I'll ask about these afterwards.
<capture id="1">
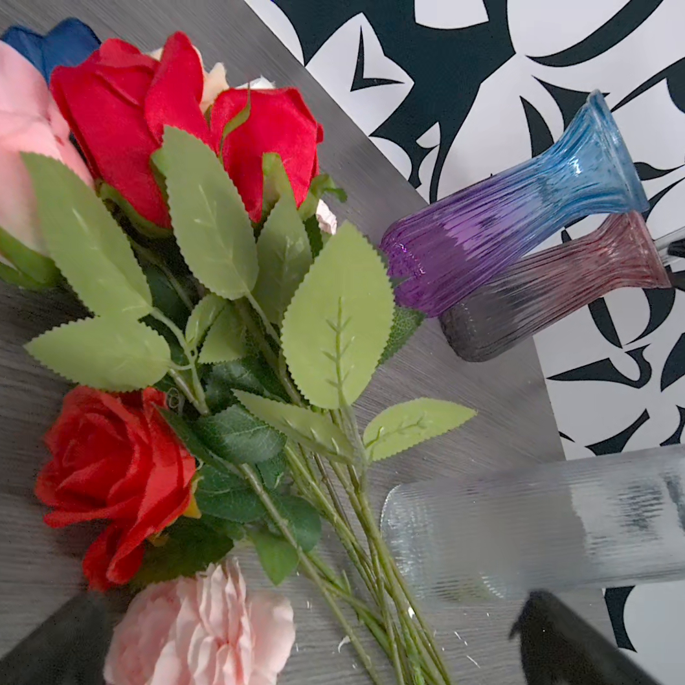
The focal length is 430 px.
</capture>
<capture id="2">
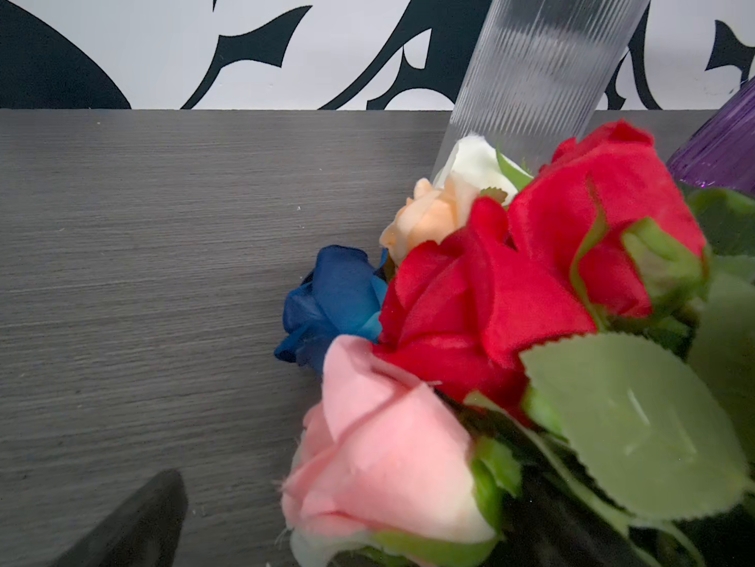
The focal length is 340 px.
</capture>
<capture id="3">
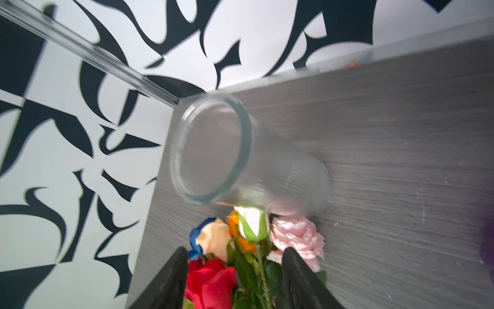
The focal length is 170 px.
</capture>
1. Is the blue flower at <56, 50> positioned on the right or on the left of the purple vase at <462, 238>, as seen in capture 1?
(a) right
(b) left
b
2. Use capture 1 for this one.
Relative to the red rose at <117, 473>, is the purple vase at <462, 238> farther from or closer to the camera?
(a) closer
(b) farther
b
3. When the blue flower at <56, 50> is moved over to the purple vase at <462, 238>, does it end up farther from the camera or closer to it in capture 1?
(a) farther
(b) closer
a
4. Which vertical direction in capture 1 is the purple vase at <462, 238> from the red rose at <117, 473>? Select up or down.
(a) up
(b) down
a
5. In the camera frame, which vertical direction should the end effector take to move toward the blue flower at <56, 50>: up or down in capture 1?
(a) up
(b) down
a
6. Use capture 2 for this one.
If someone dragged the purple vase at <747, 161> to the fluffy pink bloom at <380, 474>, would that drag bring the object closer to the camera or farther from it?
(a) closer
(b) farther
a
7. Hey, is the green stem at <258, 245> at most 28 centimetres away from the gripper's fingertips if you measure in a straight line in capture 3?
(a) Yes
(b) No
a
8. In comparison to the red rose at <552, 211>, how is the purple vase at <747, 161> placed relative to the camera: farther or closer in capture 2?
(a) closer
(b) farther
b
